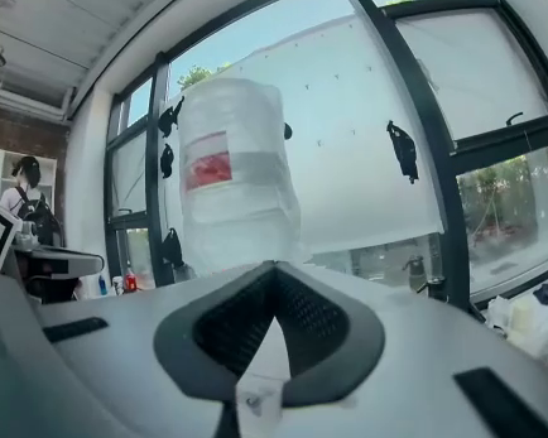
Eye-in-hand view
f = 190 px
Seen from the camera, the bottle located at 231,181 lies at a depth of 33.9 cm.
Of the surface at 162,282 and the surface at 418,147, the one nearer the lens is the surface at 418,147.
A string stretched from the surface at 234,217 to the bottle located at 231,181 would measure 6.7 cm.
